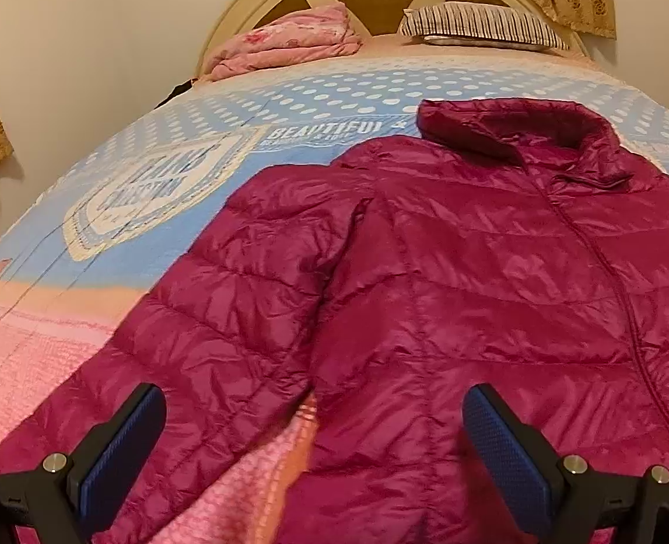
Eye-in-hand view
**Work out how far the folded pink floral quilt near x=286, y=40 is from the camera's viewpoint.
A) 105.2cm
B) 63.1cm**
A

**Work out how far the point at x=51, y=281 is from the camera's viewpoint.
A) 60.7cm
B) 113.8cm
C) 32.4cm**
C

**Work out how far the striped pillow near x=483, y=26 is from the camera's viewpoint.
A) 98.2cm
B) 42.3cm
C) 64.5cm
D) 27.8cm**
A

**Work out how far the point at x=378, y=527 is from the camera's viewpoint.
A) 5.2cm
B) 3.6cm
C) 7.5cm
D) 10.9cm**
D

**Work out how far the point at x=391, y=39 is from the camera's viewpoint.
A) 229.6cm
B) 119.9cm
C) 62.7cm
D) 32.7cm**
B

